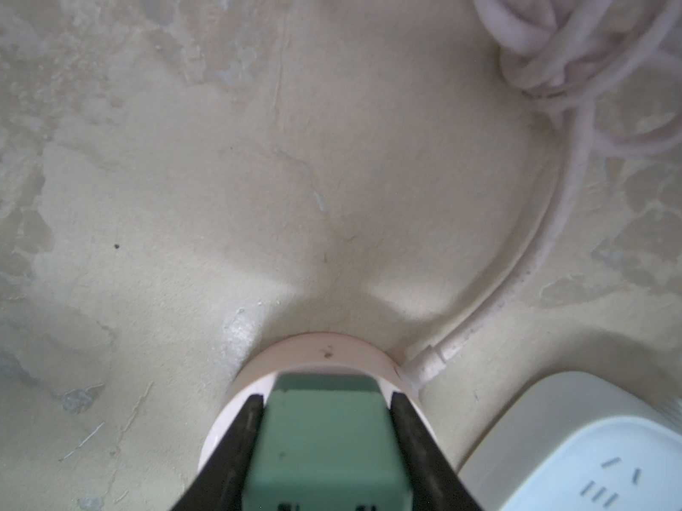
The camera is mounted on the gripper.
How far apart are pixel column 564, row 215 and pixel column 360, row 460 in real space, point to point? I need it in mm. -> 121
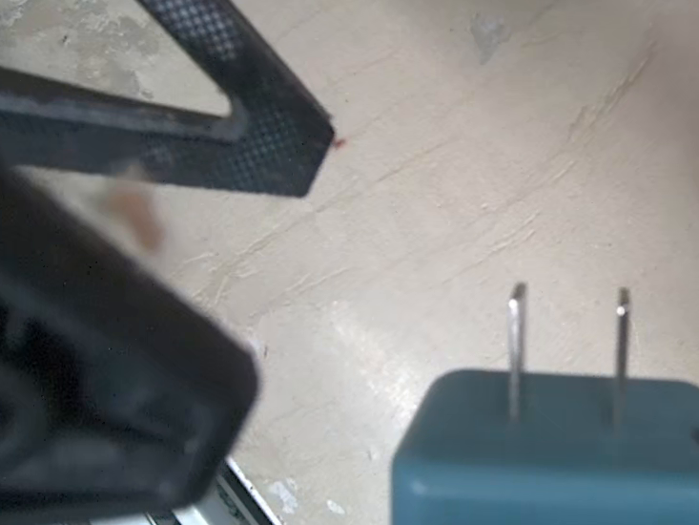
How far apart are pixel column 524, row 169 and pixel column 322, row 315 in real space, point to point? I need it in mm. -> 92
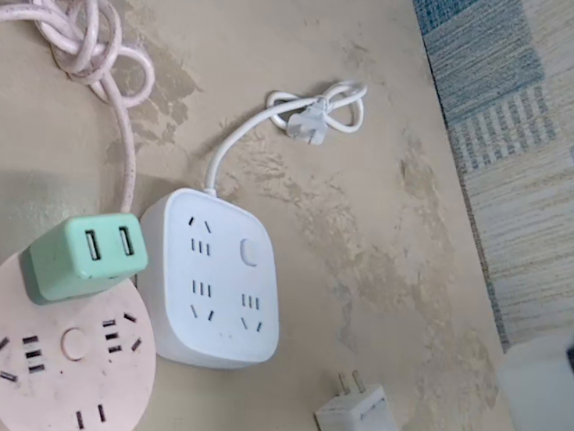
How far apart are pixel column 213, row 261 and pixel column 399, row 272 in real space, point to point? I need it in mm. -> 295
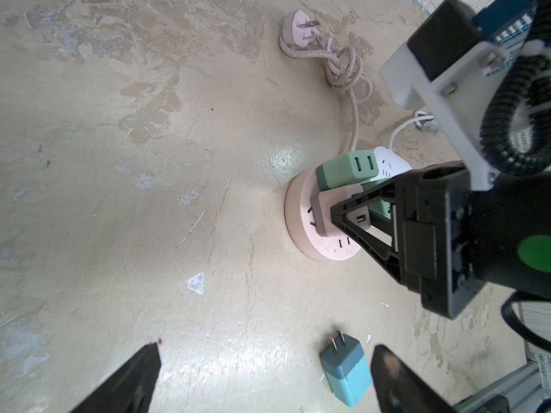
How far apart are pixel column 30, row 117 and pixel column 220, row 63 in real space, point to point? I need it in mm. -> 165
